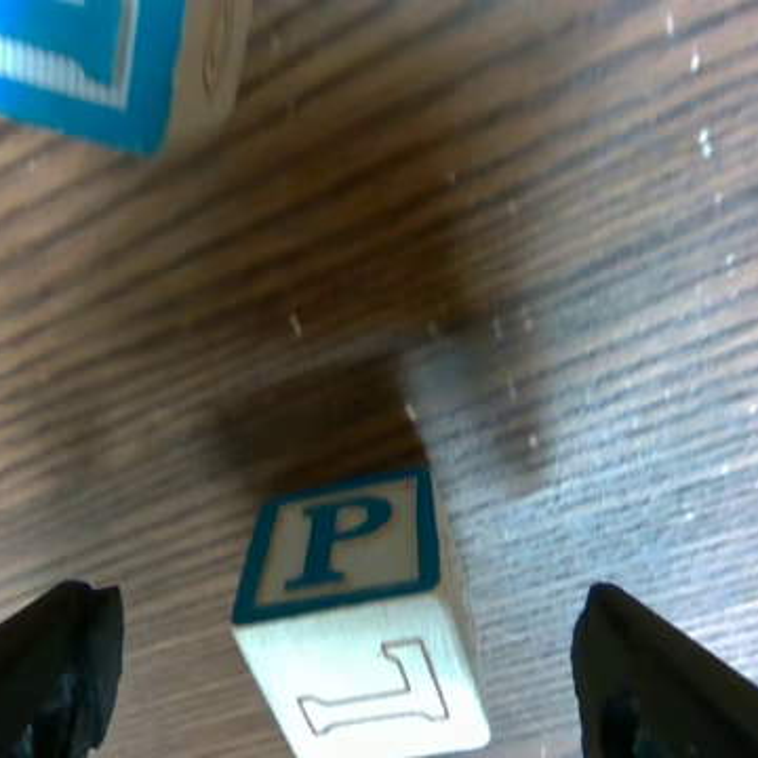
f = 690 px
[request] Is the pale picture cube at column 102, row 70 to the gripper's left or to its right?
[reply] I'm going with left.
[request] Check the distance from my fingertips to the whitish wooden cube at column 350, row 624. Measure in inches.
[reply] Something like 0.5 inches.
